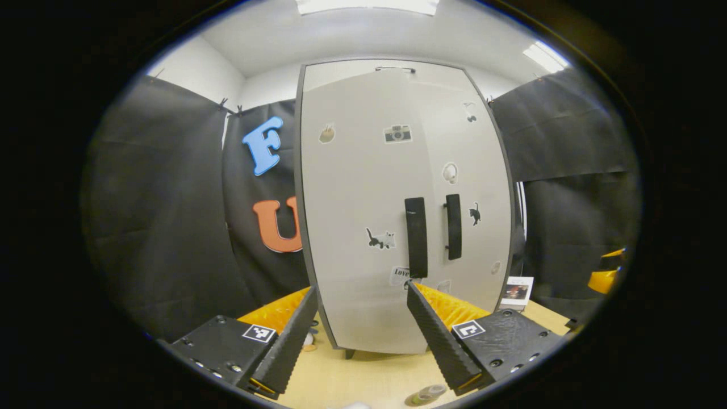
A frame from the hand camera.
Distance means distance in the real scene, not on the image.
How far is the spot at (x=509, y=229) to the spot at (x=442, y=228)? The segment joining the spot at (x=509, y=229) and the spot at (x=442, y=228) has a length of 202mm.
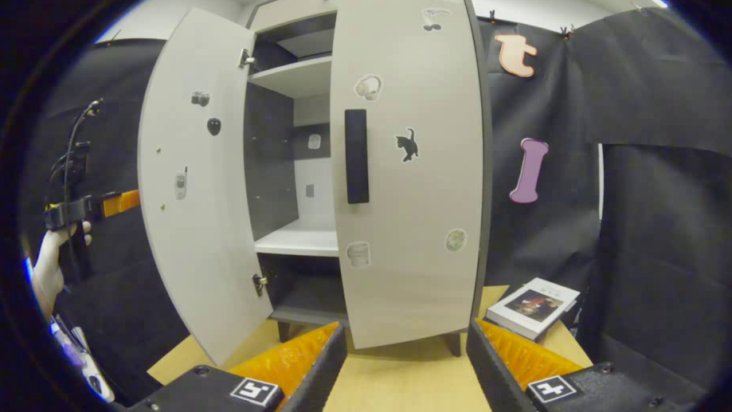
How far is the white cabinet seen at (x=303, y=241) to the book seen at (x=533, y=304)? The segment joining the white cabinet seen at (x=303, y=241) and the book seen at (x=533, y=304) has a length of 596mm.
